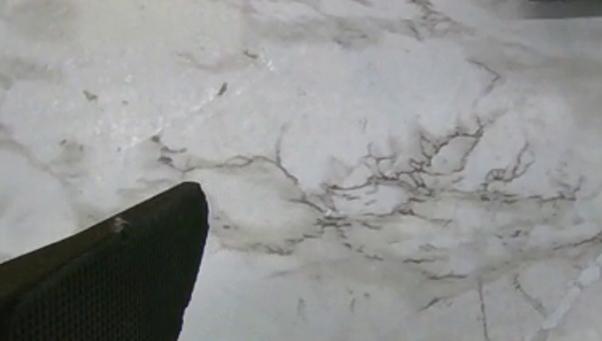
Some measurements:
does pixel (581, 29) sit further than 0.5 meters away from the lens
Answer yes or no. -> No
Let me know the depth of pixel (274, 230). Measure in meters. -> 0.322 meters
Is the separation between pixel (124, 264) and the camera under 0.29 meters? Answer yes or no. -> Yes
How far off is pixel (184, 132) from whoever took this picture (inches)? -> 12.7 inches
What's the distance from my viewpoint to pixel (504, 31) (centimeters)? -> 32.4 centimeters
